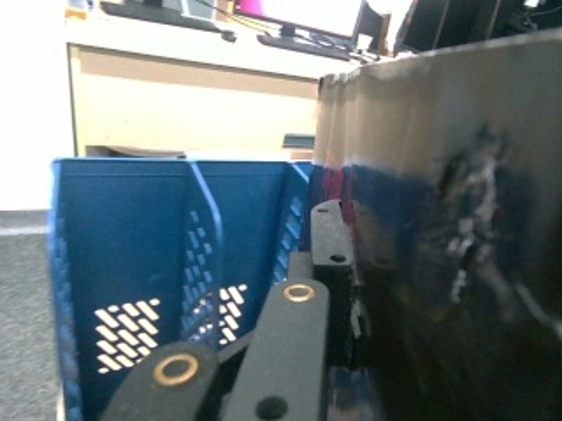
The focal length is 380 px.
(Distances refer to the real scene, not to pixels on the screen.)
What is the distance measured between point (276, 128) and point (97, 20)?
744 millimetres

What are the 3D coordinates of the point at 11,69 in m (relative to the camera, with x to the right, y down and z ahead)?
(-0.797, -0.421, 1.199)

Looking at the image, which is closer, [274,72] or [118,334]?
[118,334]

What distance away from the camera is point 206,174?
29.6cm

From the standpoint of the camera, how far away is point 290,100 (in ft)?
5.30

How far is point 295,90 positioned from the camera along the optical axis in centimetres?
159.5

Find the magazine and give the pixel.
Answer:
[510,244]

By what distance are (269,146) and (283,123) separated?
0.392ft

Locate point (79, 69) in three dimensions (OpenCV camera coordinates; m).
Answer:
(-0.642, -0.455, 1.279)

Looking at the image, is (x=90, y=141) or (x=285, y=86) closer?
(x=90, y=141)

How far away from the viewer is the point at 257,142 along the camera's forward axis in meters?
1.68

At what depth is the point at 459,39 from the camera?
1453mm

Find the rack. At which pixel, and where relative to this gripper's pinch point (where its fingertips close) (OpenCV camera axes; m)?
(125, 244), offset (-0.137, 0.019, 0.189)

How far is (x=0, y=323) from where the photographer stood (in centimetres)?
113.7

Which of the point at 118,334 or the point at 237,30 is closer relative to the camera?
the point at 118,334

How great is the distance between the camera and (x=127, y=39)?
126.6 cm

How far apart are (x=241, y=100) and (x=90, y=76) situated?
1.716 feet

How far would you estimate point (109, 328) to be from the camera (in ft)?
1.12

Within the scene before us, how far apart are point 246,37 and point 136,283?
60.05 inches
